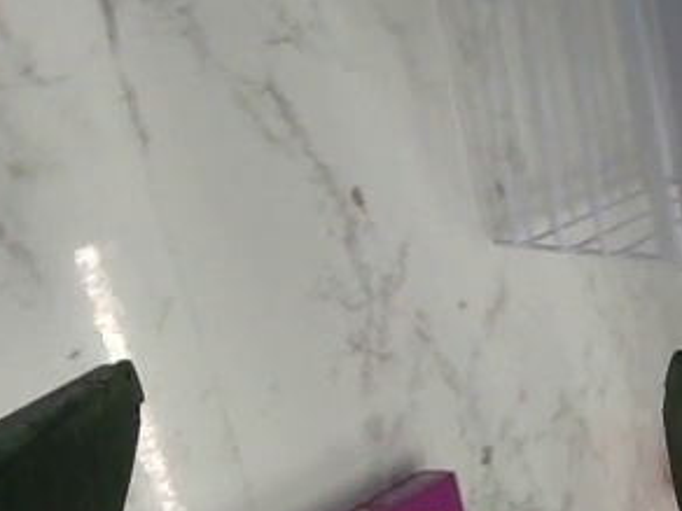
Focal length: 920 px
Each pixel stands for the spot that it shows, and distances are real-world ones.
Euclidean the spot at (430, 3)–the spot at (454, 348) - 0.186 metres
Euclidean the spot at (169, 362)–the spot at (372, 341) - 0.117 metres
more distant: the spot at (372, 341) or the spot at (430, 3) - The spot at (430, 3)
